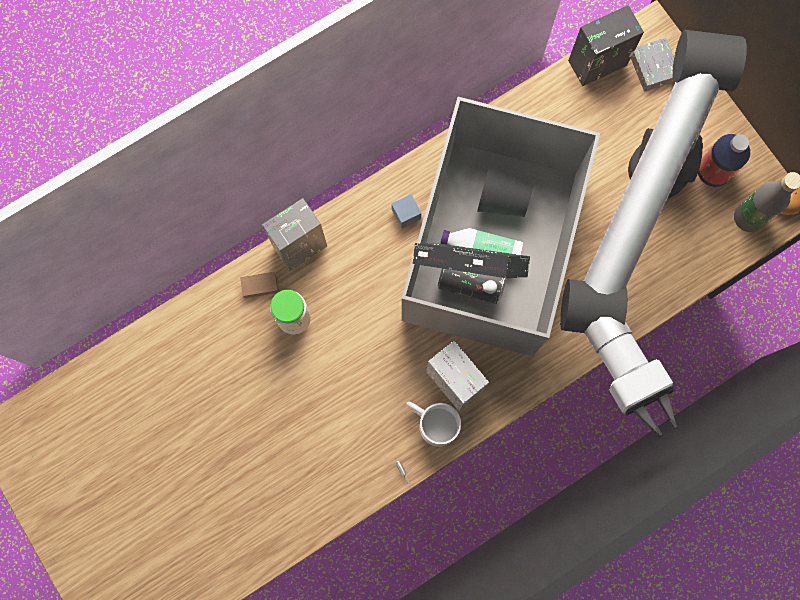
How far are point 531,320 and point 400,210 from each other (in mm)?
328

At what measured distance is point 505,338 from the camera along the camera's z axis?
184.2 centimetres

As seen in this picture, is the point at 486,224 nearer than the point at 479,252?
No

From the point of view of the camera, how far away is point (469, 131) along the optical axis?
194.6 centimetres

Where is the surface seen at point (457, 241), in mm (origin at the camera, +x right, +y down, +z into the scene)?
(109, -111, 1934)

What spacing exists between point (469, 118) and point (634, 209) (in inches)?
14.42

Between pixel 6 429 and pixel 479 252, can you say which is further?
pixel 6 429

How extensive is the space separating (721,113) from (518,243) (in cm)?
50.8

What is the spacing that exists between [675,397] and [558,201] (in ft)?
3.011

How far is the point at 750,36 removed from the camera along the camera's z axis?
6.106 feet

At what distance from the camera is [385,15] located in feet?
6.703

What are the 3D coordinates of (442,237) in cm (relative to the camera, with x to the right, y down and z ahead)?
(8.1, -11.9, 194.2)

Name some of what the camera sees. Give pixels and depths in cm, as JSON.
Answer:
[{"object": "box", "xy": [471, 260], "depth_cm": 169.8}, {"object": "cup", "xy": [504, 194], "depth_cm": 192.0}]

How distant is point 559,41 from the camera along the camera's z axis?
288.5cm

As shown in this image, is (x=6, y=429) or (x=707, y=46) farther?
(x=6, y=429)

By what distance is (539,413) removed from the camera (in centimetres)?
267.9

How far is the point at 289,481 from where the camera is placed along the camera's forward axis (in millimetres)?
1900

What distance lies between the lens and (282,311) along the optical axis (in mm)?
1836
